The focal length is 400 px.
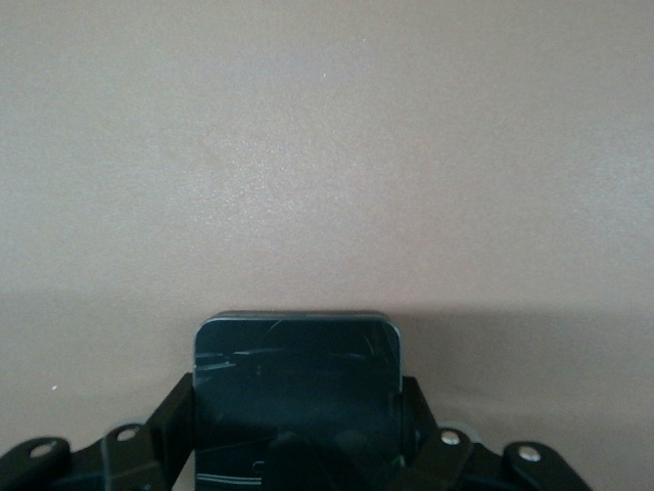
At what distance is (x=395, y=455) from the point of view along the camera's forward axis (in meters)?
0.132

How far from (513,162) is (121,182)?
0.153 meters

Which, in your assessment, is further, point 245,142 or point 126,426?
point 245,142

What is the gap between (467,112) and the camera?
0.150m

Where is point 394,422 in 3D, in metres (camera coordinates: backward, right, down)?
(-0.133, 0.022, 0.059)

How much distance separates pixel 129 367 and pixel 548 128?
186 mm

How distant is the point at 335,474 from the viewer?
0.132 meters

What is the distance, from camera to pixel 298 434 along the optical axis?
0.133 m

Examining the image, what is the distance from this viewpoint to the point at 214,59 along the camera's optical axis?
0.515 ft

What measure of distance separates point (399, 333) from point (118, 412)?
0.114 meters

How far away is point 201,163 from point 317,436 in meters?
0.110

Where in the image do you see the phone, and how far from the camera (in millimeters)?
[296,380], 135 millimeters

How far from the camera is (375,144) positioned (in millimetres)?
152

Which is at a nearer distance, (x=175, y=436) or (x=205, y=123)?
(x=175, y=436)

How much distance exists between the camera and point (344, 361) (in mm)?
135

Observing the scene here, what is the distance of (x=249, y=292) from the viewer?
15.3 cm

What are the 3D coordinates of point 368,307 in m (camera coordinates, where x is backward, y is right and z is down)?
(-0.150, 0.015, 0.023)

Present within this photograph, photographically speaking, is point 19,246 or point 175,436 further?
point 19,246
